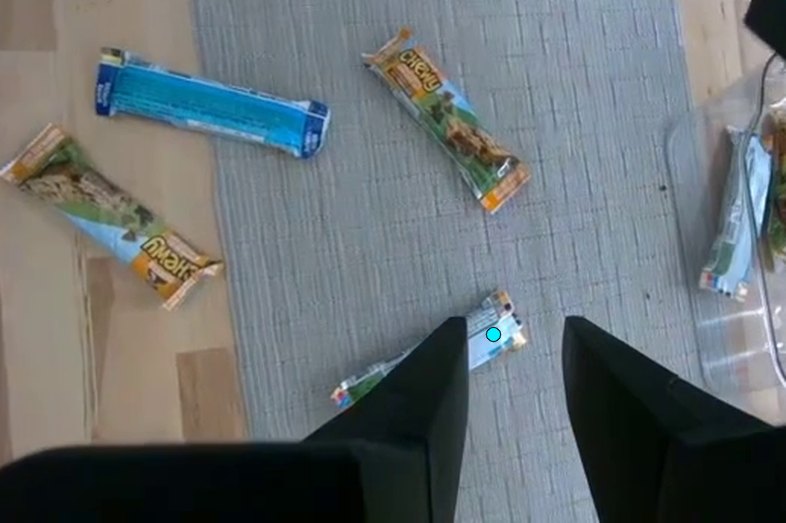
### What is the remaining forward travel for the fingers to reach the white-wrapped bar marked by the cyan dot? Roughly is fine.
20 cm

